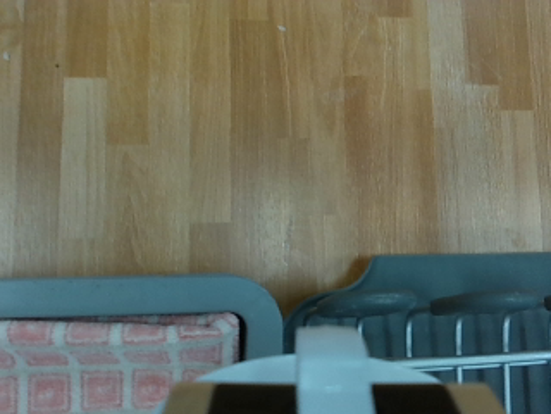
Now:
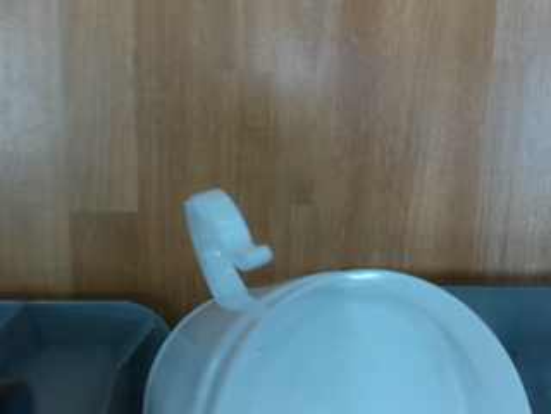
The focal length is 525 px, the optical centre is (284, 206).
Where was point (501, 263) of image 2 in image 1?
[459, 248]
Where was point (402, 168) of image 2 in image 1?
[388, 190]
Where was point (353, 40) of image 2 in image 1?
[352, 119]
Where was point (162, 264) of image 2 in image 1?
[246, 255]
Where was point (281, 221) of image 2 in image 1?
[318, 226]
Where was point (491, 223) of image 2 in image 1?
[448, 223]
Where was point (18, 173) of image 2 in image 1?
[162, 200]
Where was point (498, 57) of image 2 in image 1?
[436, 125]
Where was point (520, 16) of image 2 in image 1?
[445, 102]
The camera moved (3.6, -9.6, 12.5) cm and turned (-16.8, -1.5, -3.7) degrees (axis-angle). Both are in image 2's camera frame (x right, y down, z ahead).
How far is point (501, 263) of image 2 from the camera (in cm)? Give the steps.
Match in image 1: (459, 248)
Lens distortion: small
Without the rotation = (459, 248) rotated by (16.8, 1.5, 3.7) degrees = (479, 104)
Parallax in y = 104 - 263 = -159 px
Pixels from centre = 104 - 206 = -102 px
Depth = (focal length * move down - pixels from centre * move ahead) / parallax = (525 * (-9.6) - (-102) * 12.5) / (-159) = (-5040 - (-1275)) / (-159) = -3765 / (-159) = 23.7 cm
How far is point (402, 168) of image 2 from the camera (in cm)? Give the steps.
Match in image 1: (388, 190)
Lens distortion: small
Without the rotation = (388, 190) rotated by (16.8, 1.5, 3.7) degrees = (414, 37)
Parallax in y = 37 - 168 = -131 px
Pixels from centre = 37 - 206 = -169 px
Depth = (focal length * move down - pixels from centre * move ahead) / parallax = (525 * (-9.6) - (-169) * 12.5) / (-131) = (-5040 - (-2112.5)) / (-131) = -2927.5 / (-131) = 22.3 cm
